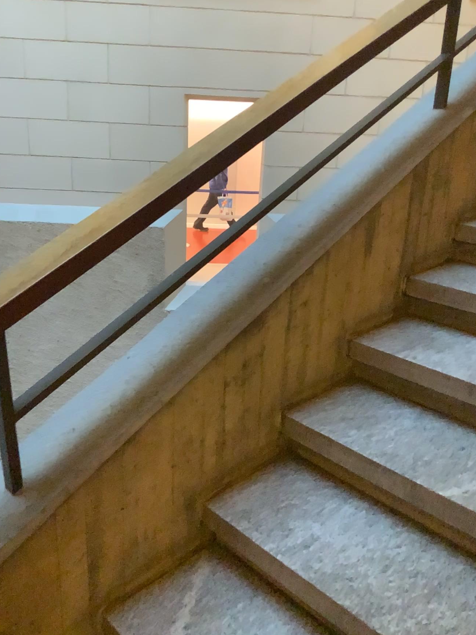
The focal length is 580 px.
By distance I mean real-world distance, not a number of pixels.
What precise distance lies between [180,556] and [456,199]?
1580 millimetres

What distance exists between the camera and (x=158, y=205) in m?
1.29

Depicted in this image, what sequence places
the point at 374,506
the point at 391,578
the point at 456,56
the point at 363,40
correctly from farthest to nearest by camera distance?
1. the point at 456,56
2. the point at 363,40
3. the point at 374,506
4. the point at 391,578

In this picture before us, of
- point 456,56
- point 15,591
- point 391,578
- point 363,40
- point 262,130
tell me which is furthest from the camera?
point 456,56

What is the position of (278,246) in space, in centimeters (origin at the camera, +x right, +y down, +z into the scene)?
(12, -22, 175)

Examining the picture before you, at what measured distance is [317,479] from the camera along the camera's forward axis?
1676 mm

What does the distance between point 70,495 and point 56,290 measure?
45 centimetres

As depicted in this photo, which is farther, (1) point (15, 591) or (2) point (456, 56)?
(2) point (456, 56)

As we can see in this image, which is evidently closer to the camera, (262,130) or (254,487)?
(262,130)

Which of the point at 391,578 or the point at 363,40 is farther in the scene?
the point at 363,40

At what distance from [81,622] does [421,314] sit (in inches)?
56.0

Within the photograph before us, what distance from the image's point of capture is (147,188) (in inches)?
51.1

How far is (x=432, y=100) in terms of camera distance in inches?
87.3

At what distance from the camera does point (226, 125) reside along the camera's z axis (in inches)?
58.7

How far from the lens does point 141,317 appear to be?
1.56 meters

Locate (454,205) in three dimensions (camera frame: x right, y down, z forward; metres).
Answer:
(0.81, -0.42, 2.18)

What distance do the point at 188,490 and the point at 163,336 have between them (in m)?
0.41

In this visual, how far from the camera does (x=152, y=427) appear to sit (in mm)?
1391

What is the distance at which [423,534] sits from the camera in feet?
4.89

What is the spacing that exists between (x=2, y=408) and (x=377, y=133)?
162cm

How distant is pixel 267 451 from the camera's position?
1751mm

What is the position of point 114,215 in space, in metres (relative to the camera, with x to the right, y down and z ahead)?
(-0.27, -0.22, 1.24)

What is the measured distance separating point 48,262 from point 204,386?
1.69 feet
